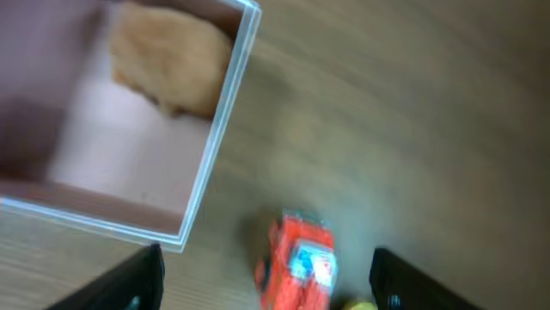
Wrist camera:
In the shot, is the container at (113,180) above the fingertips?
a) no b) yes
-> b)
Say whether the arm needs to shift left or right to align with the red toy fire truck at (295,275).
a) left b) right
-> b)
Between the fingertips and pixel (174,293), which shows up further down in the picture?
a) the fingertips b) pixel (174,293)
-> b)
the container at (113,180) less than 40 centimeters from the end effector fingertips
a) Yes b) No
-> a)
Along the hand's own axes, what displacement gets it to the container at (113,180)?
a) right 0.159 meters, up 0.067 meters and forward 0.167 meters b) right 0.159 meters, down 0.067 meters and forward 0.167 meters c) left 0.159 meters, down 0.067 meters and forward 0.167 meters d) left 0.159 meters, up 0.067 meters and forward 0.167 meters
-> c)
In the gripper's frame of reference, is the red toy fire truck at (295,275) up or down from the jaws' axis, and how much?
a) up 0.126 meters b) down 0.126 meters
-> b)
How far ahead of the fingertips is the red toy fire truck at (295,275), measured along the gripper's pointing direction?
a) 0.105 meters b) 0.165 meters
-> a)
